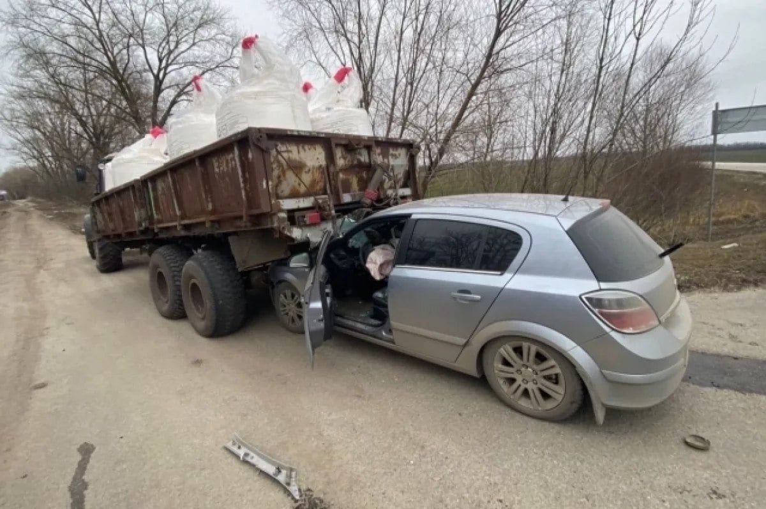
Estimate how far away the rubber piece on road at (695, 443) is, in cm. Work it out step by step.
Edges: (683, 437), (710, 448)
True span ≈ 16.9 cm
Span in the image = √((710 - 683)² + (448 - 437)²) = 29 px
Focal length ≈ 370 px
Depth = focal length · true span / span in the image = 370 · 16.9 / 29 = 215.6 cm
